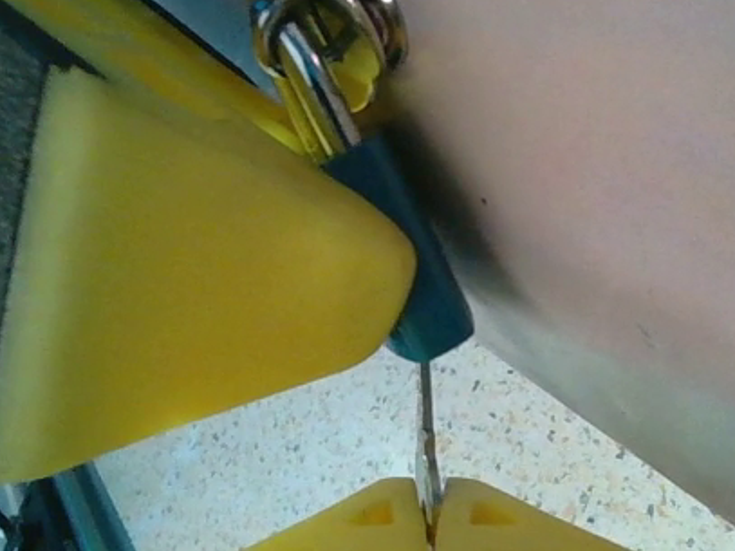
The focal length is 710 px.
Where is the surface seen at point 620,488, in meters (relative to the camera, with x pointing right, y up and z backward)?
(0.072, -0.061, -0.197)

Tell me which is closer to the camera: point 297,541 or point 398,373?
point 297,541

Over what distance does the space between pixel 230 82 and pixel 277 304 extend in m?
0.038

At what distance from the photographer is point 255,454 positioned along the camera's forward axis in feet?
1.102

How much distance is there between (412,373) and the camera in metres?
0.271

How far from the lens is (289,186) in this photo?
2.62 inches

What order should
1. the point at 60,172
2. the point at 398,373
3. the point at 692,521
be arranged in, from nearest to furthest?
the point at 60,172
the point at 692,521
the point at 398,373

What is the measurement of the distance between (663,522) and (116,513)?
34.0 cm

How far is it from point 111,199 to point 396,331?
0.120 feet

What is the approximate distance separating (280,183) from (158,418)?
0.024m

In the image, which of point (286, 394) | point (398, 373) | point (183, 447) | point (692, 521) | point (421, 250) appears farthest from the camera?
point (183, 447)

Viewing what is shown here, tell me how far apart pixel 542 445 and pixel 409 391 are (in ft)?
0.208

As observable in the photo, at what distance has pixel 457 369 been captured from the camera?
0.831 feet

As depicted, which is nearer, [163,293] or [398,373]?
[163,293]

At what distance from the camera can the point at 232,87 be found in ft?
0.304

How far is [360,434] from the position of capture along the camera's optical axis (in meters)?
0.285

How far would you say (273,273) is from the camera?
6.8 centimetres

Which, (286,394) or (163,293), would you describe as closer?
(163,293)

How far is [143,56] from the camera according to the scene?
0.073m

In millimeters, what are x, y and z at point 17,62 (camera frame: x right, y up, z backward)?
(-26, 16, -54)

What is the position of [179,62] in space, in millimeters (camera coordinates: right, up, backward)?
(-22, 25, -84)

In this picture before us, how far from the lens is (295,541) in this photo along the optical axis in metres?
0.075
